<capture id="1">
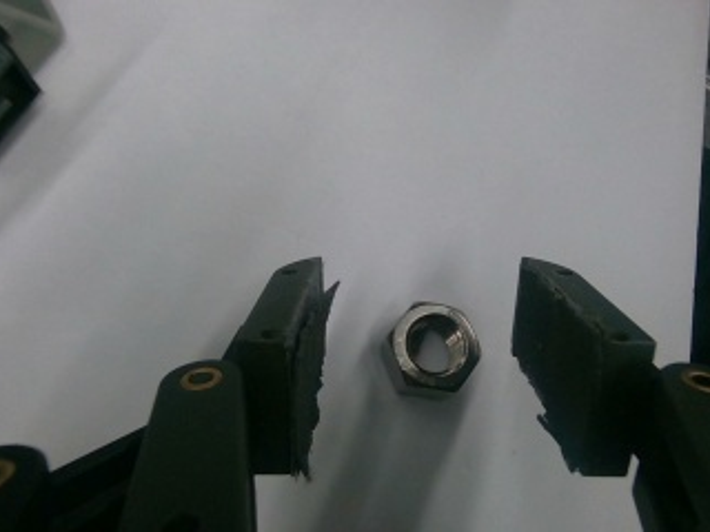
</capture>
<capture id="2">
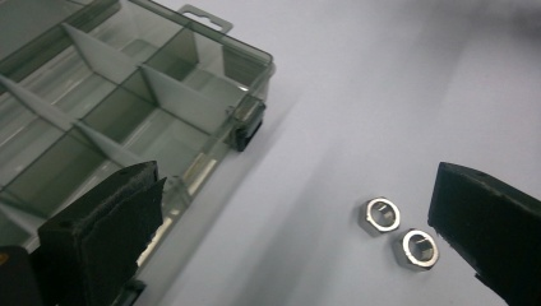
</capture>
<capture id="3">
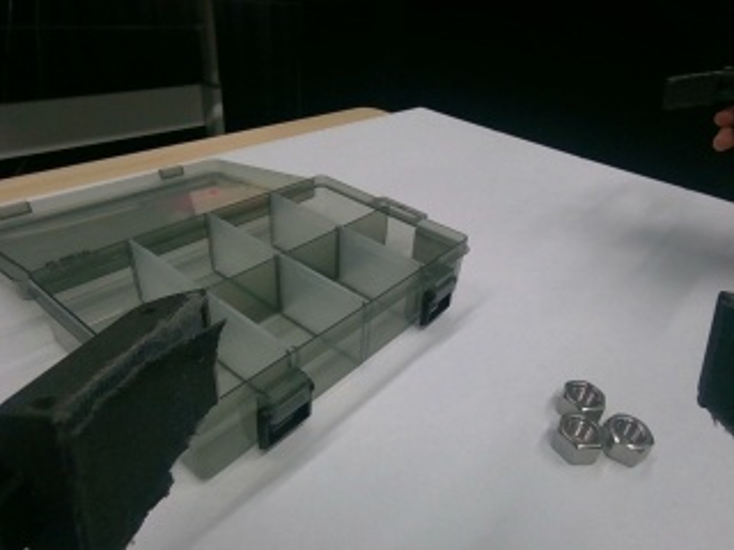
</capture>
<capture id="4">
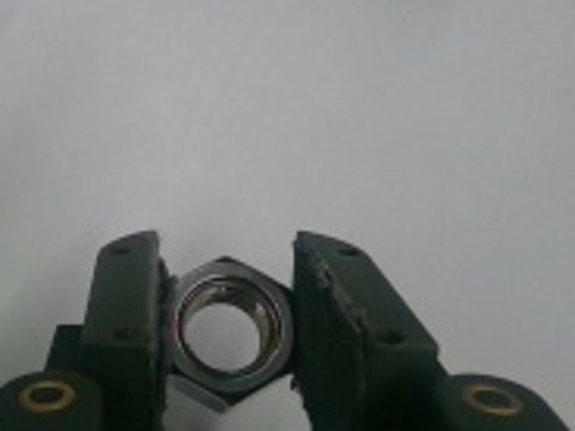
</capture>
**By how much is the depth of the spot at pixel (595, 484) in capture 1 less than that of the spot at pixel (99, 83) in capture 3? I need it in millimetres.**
1715

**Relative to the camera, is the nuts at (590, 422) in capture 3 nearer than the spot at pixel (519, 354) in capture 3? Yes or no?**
Yes

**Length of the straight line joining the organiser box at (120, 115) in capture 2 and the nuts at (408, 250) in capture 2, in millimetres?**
186

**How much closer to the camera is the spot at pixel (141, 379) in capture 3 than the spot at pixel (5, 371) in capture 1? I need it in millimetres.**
44

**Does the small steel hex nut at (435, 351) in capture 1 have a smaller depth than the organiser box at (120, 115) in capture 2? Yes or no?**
Yes

